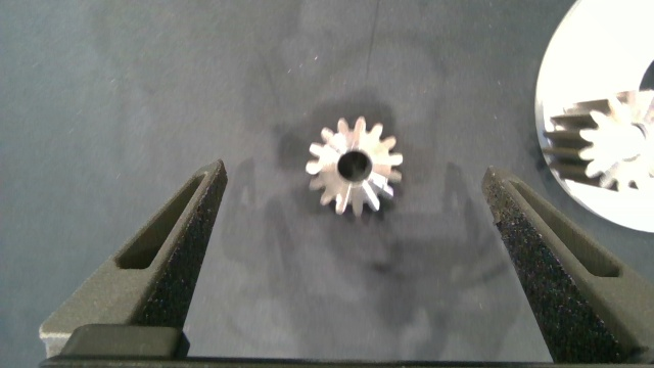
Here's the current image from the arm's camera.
Query: Tell me the distance from the viewpoint to the small gear near (356, 165). Give it in inches. Roughly is fine. Tell me briefly.
Result: Looking through the camera, the small gear near (356, 165) is about 6 inches away.
Query: i need the depth for pixel (584, 51)
Give it in inches. Roughly is fine. Tell me briefly.
Result: Pixel (584, 51) has a depth from the camera of 6 inches.
Query: Checking: how far is pixel (242, 116) from my camera right now? Give it in inches. Roughly is fine. Tell me briefly.
Result: Pixel (242, 116) is at a depth of 7 inches.
